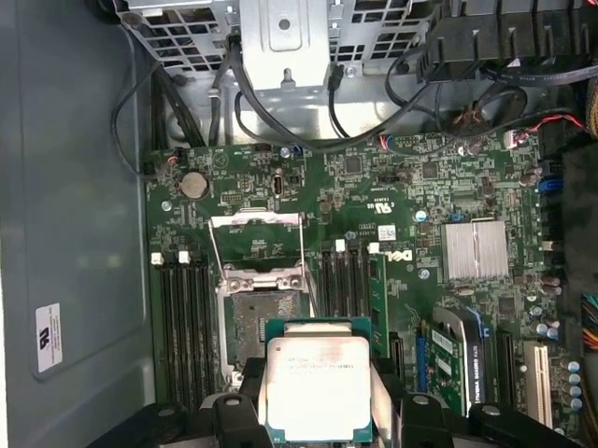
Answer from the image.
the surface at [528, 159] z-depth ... 28.0cm
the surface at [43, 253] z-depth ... 17.4cm
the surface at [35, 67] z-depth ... 17.2cm
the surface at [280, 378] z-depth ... 15.3cm
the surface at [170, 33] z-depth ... 23.8cm
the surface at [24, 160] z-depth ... 16.2cm
